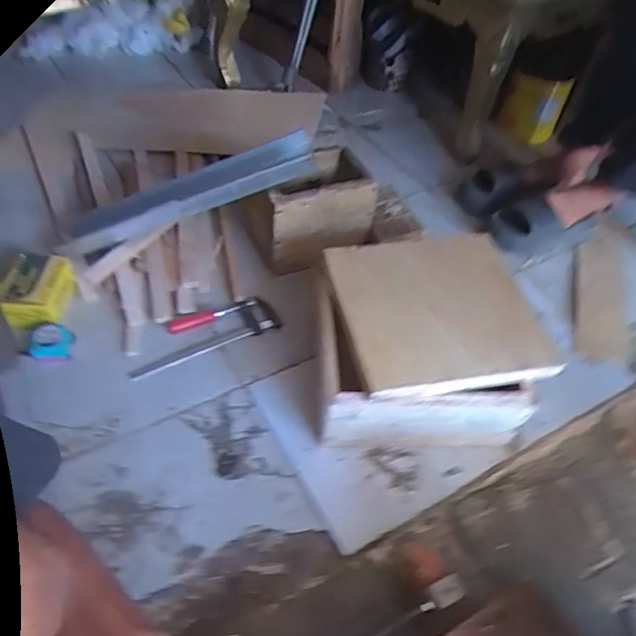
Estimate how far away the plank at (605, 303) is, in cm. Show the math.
Edges: (607, 226), (602, 360)
Actual size ≈ 25.8 cm
Size in the image = √((607 - 602)² + (360 - 226)²) = 134 px
Focal length ≈ 530 px
Distance = focal length · actual size / size in the image = 530 · 25.8 / 134 = 102.0 cm
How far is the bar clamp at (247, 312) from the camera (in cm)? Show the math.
Edges: (127, 374), (279, 317)
Actual size ≈ 26.7 cm
Size in the image = √((279 - 127)² + (374 - 317)²) = 162 px
Distance = focal length · actual size / size in the image = 530 · 26.7 / 162 = 87.4 cm
